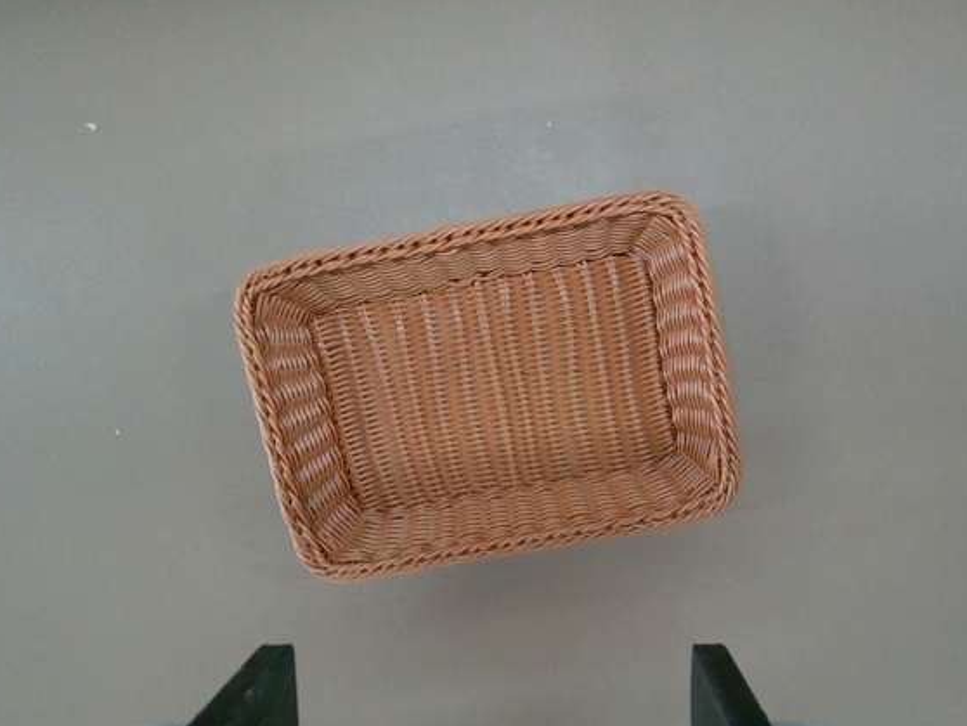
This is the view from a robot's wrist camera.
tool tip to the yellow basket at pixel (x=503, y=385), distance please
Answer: roughly 15.2 in
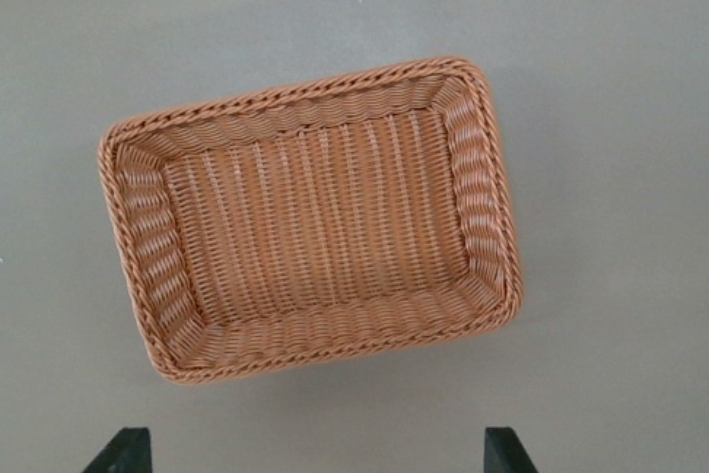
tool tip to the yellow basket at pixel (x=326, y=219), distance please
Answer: roughly 15.2 in
